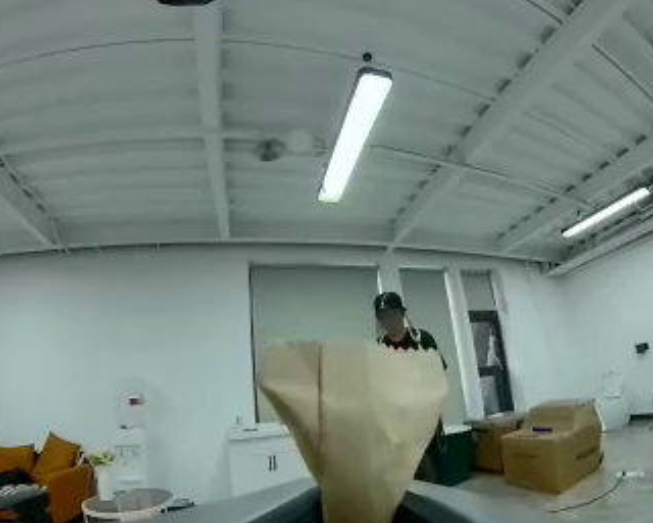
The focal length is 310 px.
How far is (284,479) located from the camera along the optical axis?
2042 millimetres

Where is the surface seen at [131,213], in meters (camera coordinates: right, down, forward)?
(-1.873, -0.519, 2.837)

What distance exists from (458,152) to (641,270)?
3.089 metres

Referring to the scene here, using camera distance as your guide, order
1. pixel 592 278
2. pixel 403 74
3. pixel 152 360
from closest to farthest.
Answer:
pixel 403 74 → pixel 152 360 → pixel 592 278

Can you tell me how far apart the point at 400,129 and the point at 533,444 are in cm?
263.6

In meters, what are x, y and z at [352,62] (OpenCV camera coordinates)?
(0.125, -1.178, 1.739)

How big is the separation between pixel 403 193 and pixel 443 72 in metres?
1.315

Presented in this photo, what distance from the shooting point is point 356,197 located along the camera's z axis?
3012mm

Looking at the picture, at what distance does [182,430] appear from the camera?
2.417 m

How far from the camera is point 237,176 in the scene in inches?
102.43

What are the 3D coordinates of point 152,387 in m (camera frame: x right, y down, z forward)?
(-1.638, 1.079, 2.524)

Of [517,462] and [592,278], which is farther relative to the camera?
[592,278]

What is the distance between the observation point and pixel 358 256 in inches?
142.59

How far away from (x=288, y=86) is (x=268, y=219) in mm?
1558

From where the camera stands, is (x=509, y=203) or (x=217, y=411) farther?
(x=509, y=203)

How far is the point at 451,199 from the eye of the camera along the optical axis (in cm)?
306.7

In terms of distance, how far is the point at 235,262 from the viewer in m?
3.222

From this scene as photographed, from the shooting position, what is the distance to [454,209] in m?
3.246

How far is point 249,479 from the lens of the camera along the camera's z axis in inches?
78.75

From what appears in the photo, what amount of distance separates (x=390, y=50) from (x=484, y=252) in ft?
9.672

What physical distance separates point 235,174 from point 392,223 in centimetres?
177.7

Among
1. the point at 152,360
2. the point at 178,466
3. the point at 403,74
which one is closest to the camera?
the point at 403,74

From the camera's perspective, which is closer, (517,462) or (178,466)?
(517,462)
